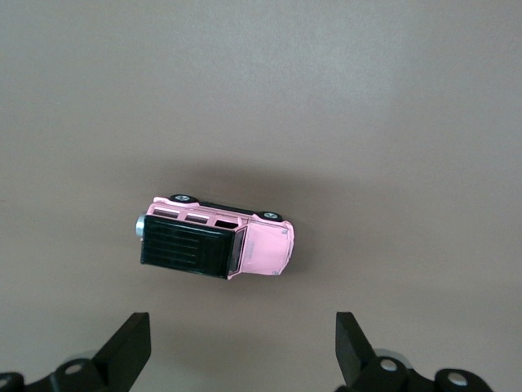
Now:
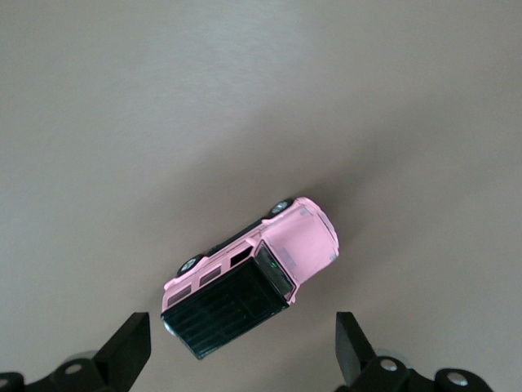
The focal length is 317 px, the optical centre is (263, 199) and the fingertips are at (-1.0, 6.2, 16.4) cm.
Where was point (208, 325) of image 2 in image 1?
[168, 248]
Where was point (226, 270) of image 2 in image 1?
[210, 225]
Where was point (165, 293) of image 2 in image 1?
[154, 204]
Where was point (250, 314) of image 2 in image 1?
[200, 264]
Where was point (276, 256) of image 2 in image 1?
[244, 243]
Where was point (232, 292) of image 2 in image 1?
[202, 242]
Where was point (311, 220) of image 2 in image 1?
[283, 241]
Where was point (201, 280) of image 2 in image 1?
[187, 216]
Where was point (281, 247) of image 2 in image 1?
[252, 241]
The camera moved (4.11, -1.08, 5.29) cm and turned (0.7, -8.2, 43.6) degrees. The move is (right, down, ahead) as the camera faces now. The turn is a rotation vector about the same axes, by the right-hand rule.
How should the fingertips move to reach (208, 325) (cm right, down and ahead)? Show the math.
Same point in image 1: (168, 248)
Lens distortion: small
Without the rotation = (168, 248) rotated by (-0.7, 8.2, -43.6) degrees = (271, 285)
Parallax in x = 271 - 208 = 63 px
Pixels from centre = 271 - 263 = 8 px
Depth = (focal length * move right - pixels from centre * move ahead) / parallax = (317 * 4.11 - 8 * 5.29) / 63 = (1302.87 - 42.32) / 63 = 1260.55 / 63 = 20.0 cm
Right of the camera = (x - centre x) * depth / focal length = (208 - 263) * 20.0 / 317 = -3.5 cm
Down from the camera = (y - centre y) * depth / focal length = (325 - 199) * 20.0 / 317 = 7.9 cm
From the fingertips = (right, down, depth) - fingertips = (-3.5, 7.9, 20.0) - (-1.0, 6.2, 16.4) = (-2.5, 1.7, 3.6) cm
Is that point where the fingertips would close? no
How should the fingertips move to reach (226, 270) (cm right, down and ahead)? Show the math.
Same point in image 1: (210, 225)
Lens distortion: small
Without the rotation = (210, 225) rotated by (-0.7, 8.2, -43.6) degrees = (285, 241)
Parallax in x = 285 - 226 = 59 px
Pixels from centre = 285 - 263 = 22 px
Depth = (focal length * move right - pixels from centre * move ahead) / parallax = (317 * 4.11 - 22 * 5.29) / 59 = (1302.87 - 116.38) / 59 = 1186.49 / 59 = 20.1 cm
Right of the camera = (x - centre x) * depth / focal length = (226 - 263) * 20.1 / 317 = -2.3 cm
Down from the camera = (y - centre y) * depth / focal length = (270 - 199) * 20.1 / 317 = 4.5 cm
From the fingertips = (right, down, depth) - fingertips = (-2.3, 4.5, 20.1) - (-1.0, 6.2, 16.4) = (-1.3, -1.7, 3.7) cm
Is that point where the fingertips would close? no
